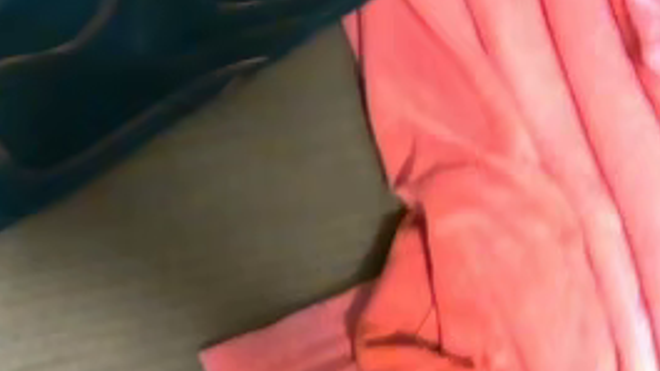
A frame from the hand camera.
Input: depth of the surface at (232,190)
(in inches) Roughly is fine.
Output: 10 inches
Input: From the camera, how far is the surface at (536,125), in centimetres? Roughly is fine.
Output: 30 centimetres
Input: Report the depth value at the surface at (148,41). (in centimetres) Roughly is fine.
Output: 26 centimetres
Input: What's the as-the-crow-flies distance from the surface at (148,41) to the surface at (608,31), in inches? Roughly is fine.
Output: 6 inches
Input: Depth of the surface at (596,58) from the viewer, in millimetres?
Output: 311 millimetres
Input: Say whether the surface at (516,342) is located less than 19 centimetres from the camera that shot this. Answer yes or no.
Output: no
